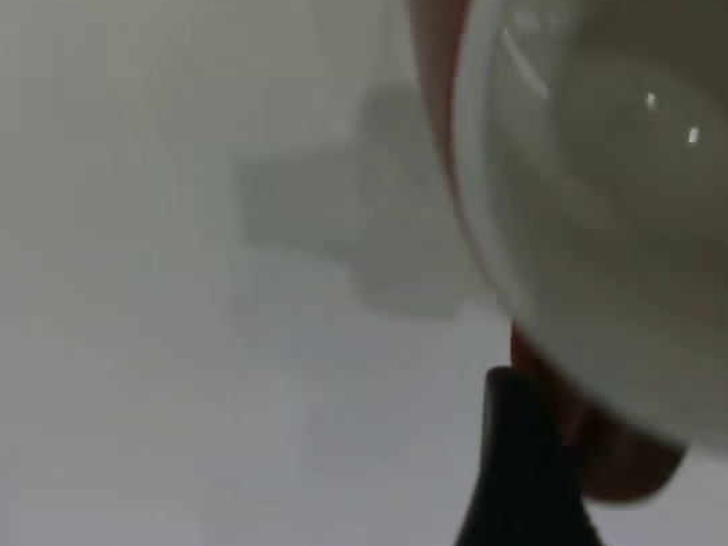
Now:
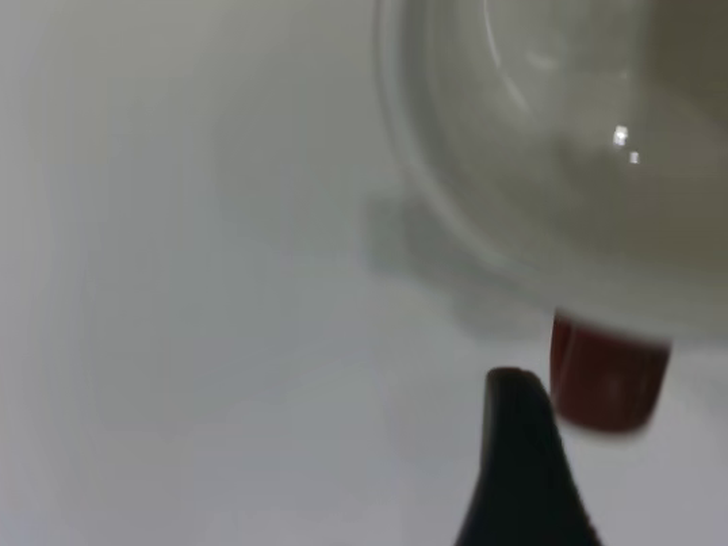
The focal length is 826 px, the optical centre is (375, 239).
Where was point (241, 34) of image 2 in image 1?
out of view
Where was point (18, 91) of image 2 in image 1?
out of view
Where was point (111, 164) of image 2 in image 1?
out of view
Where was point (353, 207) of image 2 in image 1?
out of view
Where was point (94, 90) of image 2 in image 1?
out of view
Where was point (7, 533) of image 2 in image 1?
out of view
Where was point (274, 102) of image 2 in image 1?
out of view
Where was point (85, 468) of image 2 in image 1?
out of view
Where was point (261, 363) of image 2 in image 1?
out of view
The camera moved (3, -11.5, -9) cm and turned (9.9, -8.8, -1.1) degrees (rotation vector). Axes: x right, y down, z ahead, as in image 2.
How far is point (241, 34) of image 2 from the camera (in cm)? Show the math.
Same point in image 1: out of view, so can't triangulate
Estimated depth ~ 21.9 cm
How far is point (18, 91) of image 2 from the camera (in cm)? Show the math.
Same point in image 1: out of view, so can't triangulate
Estimated depth ~ 24.4 cm
